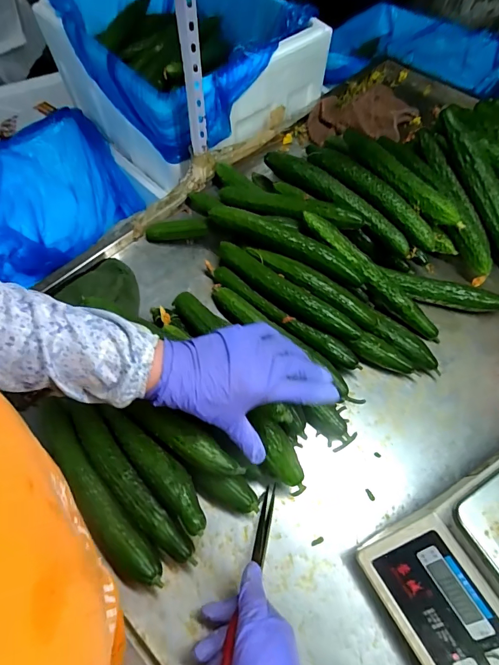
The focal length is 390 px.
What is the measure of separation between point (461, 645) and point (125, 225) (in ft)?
2.168

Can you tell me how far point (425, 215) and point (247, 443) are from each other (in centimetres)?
39.8

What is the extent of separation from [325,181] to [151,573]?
0.546 m

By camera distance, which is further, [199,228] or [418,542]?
[199,228]

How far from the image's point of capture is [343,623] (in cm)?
39.5

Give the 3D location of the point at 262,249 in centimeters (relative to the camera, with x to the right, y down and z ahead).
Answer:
(1.9, -12.1, 56.3)

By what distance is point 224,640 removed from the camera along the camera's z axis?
13.82 inches

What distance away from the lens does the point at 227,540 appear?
42.7cm

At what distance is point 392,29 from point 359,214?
96.3 centimetres

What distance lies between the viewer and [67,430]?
0.456 meters

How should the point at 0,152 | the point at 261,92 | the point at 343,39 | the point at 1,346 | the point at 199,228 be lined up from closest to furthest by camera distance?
1. the point at 1,346
2. the point at 199,228
3. the point at 261,92
4. the point at 0,152
5. the point at 343,39

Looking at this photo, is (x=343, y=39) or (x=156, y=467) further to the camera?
(x=343, y=39)

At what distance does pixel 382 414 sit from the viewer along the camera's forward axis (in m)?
0.503

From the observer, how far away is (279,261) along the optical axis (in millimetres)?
549

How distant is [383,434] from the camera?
0.489 meters

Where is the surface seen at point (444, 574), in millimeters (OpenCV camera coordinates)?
(179, 222, 354)

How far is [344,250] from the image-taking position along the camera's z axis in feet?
1.767

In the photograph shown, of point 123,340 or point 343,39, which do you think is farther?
point 343,39

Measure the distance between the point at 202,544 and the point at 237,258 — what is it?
14.46 inches

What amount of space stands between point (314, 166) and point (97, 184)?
1.816 feet

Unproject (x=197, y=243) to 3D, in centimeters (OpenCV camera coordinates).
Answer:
(-8.5, -14.7, 63.3)

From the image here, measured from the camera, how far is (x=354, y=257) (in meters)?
0.540

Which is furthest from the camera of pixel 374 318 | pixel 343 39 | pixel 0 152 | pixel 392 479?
pixel 343 39
